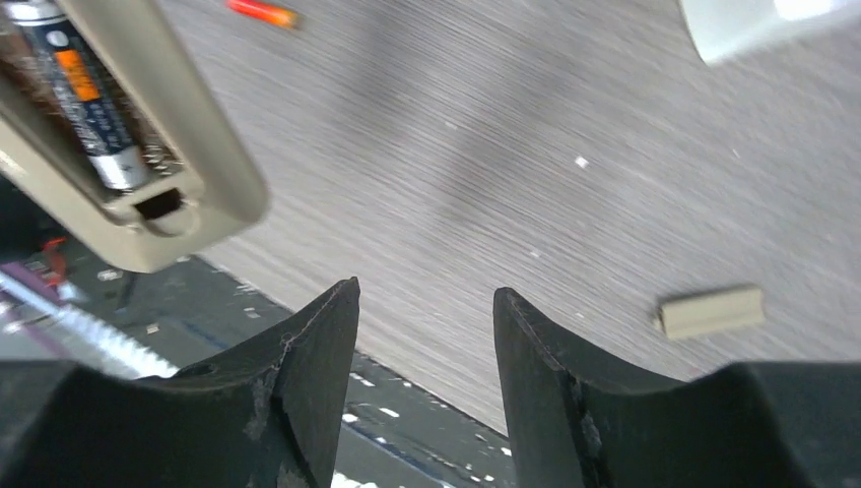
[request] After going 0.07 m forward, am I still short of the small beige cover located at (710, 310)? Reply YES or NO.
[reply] NO
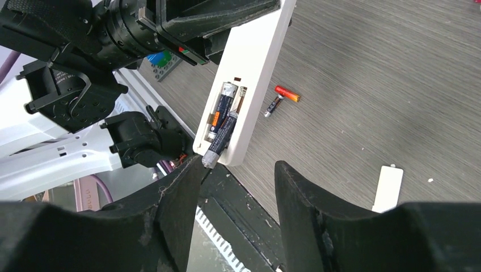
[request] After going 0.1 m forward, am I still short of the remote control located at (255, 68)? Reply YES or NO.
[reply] NO
